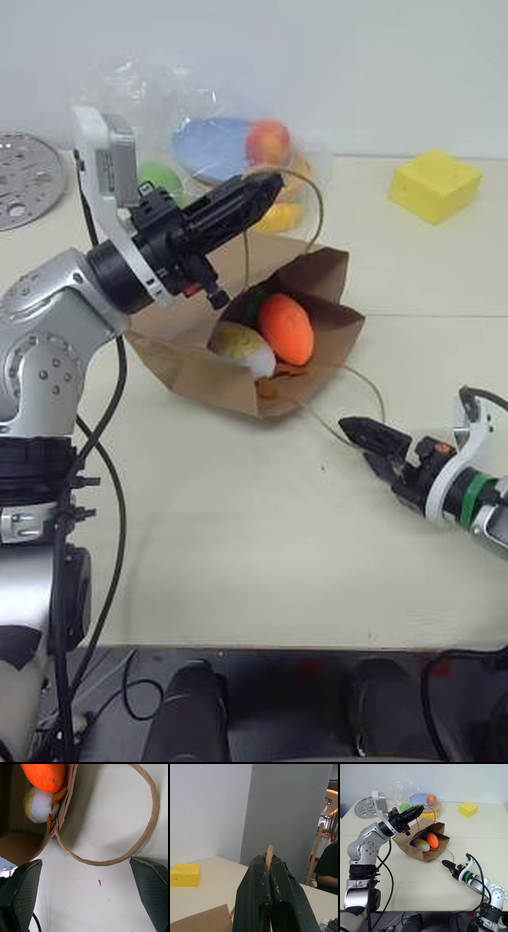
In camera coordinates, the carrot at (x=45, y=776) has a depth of 5.3 inches.
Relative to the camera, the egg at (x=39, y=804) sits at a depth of 6.9 inches.
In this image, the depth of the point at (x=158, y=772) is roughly 3.8 inches.
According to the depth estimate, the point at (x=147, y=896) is 3.2 inches from the camera.
